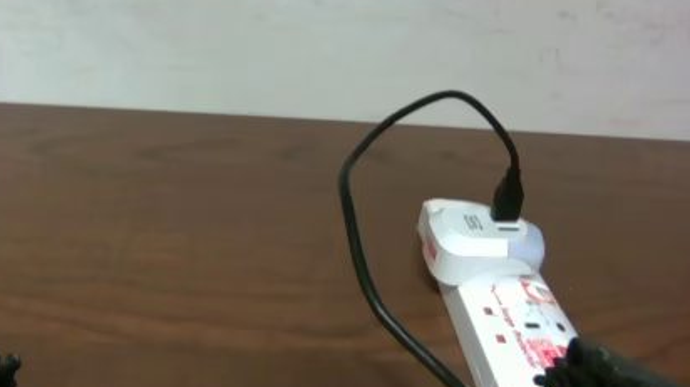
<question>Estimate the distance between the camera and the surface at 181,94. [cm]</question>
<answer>59.7</answer>
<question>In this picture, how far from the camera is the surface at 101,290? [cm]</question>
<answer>33.9</answer>
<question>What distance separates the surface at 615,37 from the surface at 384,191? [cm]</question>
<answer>31.8</answer>
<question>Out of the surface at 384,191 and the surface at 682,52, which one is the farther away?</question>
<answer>surface at 682,52</answer>
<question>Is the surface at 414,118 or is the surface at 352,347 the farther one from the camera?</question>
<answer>surface at 414,118</answer>
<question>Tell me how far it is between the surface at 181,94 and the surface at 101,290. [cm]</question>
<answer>31.3</answer>
